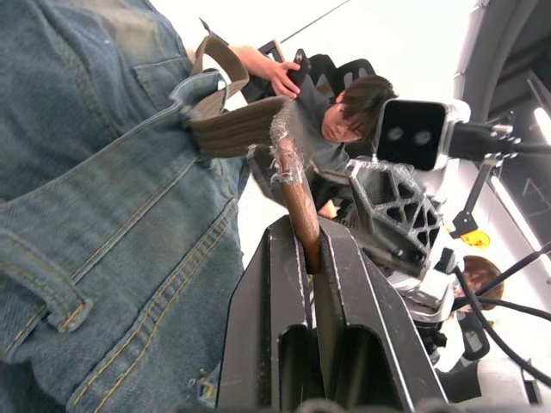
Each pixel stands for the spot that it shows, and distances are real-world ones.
[request] Report the point-to-point distance between the spot at pixel column 171, row 41 and the spot at pixel column 190, row 252.
[reply] The distance is about 0.257 m.
[request] Distance from camera to the spot at pixel column 171, row 41: does it exceed 0.8 m? Answer yes or no.
[reply] No
[request] camera to the spot at pixel column 148, row 331 longer than camera to the spot at pixel column 189, row 193? Answer yes or no.
[reply] No
[request] Checking: how far is the spot at pixel column 169, row 249 from my camera right now?
[reply] The spot at pixel column 169, row 249 sits about 0.215 m away.
[request] At what distance from the camera does the spot at pixel column 190, row 252 appear?
[reply] Approximately 0.234 m.
